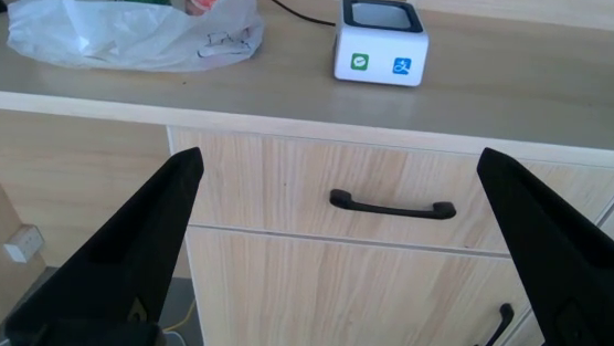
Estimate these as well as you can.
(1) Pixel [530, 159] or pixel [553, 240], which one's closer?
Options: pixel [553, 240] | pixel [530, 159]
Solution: pixel [553, 240]
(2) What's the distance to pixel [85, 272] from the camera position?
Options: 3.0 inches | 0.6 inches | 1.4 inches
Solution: 3.0 inches
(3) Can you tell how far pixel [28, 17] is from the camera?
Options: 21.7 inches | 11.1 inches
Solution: 11.1 inches
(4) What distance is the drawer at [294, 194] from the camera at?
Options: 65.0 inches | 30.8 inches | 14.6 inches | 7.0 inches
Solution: 14.6 inches
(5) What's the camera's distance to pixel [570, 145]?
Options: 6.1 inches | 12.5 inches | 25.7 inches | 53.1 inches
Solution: 12.5 inches
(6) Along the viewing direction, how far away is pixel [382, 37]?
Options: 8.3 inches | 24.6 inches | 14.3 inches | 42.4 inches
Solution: 14.3 inches
